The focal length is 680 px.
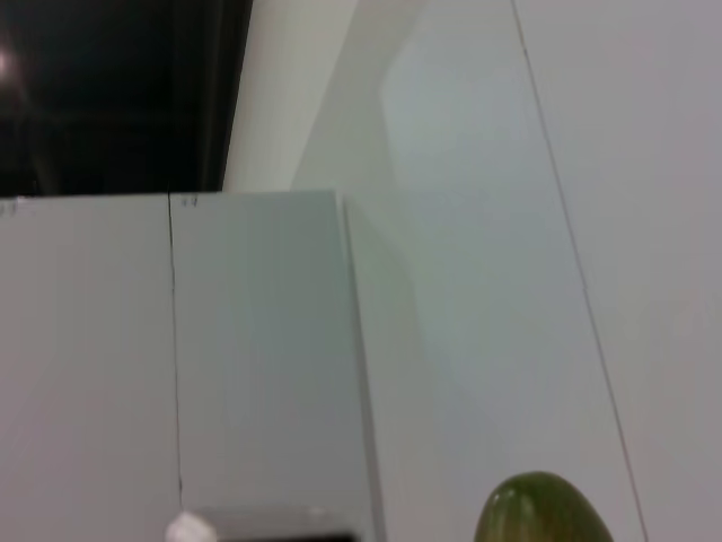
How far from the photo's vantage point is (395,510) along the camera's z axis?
122.9 centimetres

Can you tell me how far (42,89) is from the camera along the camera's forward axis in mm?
3673

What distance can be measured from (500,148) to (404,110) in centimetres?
30.6

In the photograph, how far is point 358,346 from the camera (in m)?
1.42

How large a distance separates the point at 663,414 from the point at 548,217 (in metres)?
0.22

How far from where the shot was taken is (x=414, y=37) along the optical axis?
972 millimetres

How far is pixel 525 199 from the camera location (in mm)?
706

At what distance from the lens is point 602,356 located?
60.0 centimetres

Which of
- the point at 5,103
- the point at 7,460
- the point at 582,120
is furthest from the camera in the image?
the point at 5,103

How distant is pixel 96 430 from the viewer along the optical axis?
1.29 m

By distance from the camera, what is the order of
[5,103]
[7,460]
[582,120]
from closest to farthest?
[582,120] → [7,460] → [5,103]

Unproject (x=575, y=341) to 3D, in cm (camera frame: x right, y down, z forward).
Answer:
(19.2, 6.3, 63.7)

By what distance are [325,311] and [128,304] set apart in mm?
395

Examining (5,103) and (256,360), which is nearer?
(256,360)

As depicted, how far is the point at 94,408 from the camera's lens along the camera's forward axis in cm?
130.1

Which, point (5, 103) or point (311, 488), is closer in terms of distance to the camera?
point (311, 488)

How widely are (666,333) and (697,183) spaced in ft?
0.38

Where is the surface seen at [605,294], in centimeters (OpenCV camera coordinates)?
(20.4, 1.7, 59.2)

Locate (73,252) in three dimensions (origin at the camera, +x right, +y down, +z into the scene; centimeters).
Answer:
(-59.5, -4.4, 138.9)

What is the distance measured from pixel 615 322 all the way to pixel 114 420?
1023mm

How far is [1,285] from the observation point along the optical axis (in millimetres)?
1343

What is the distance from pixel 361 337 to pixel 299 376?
0.15 metres

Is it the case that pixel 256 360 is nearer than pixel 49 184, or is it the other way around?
pixel 256 360
